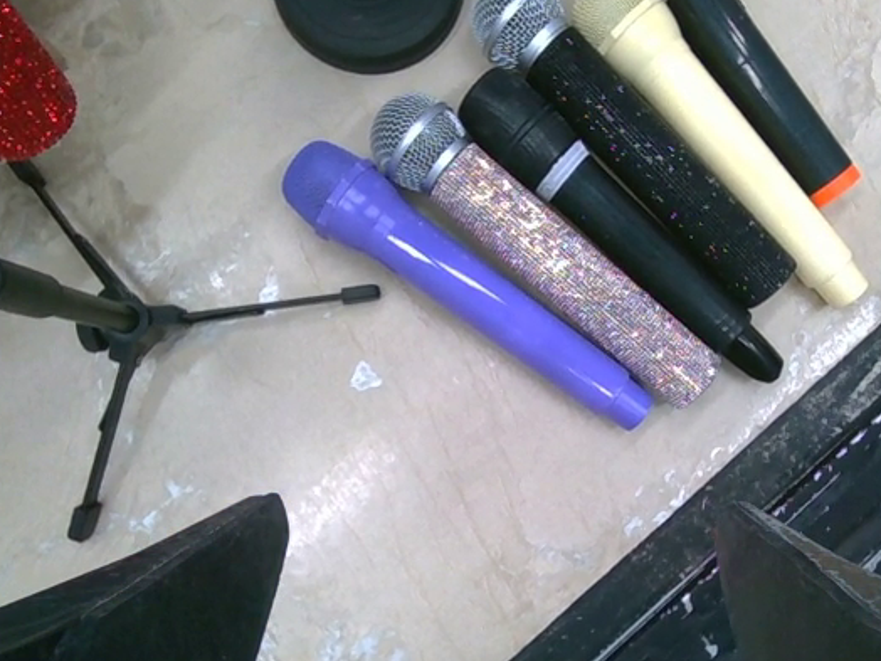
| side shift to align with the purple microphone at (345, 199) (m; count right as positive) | -0.091 |
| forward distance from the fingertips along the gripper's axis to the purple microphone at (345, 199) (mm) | 244 |
